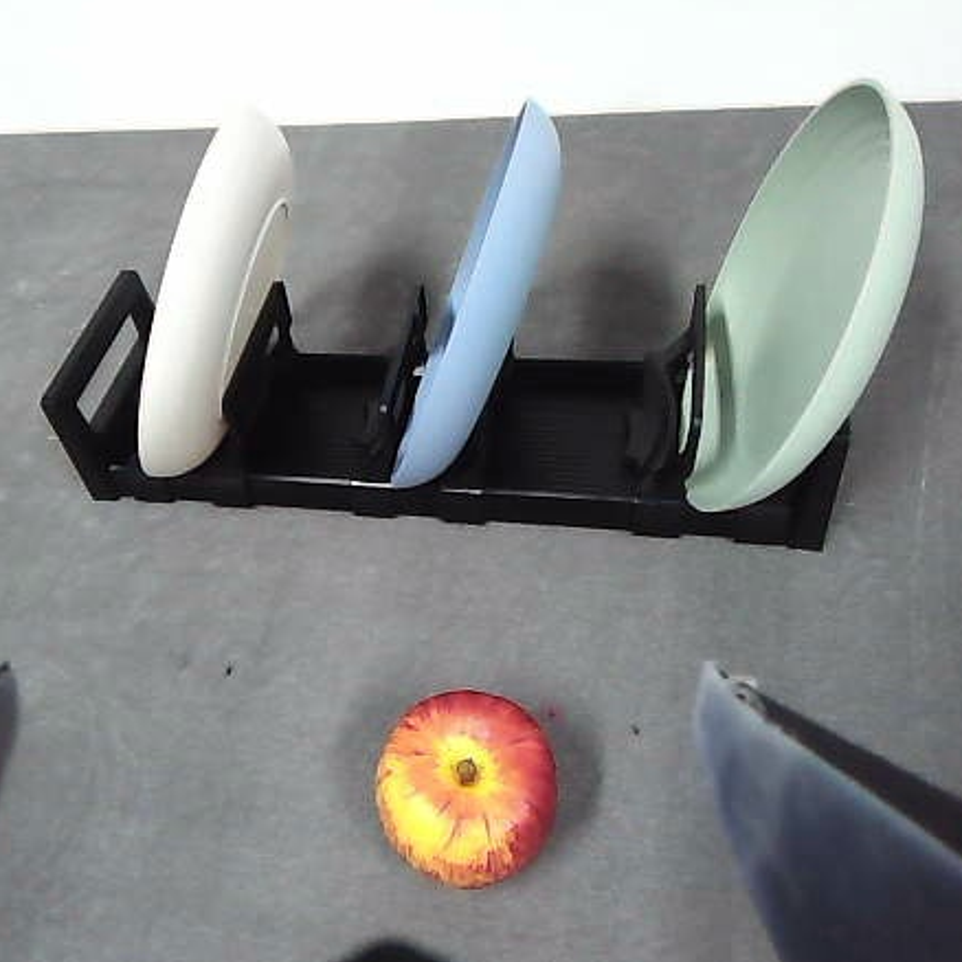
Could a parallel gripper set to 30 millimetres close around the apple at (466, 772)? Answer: No
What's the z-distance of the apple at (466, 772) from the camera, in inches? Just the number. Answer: 14.7
